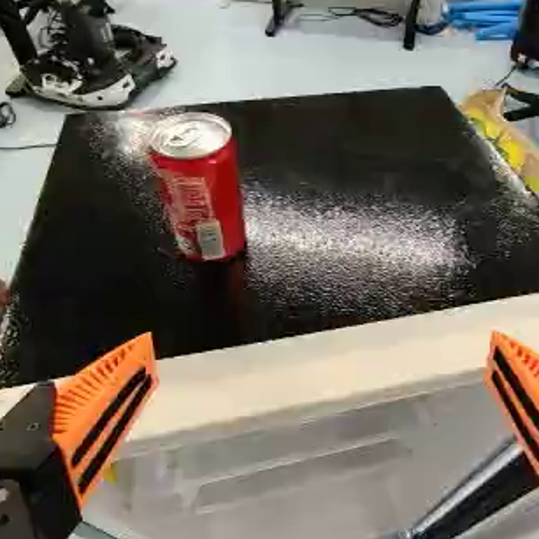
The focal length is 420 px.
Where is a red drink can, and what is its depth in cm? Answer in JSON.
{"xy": [197, 188], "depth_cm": 28.3}
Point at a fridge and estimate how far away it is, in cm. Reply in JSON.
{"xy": [355, 190], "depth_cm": 40.8}
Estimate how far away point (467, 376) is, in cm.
28.4
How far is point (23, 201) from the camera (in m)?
1.542
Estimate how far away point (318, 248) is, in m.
0.356
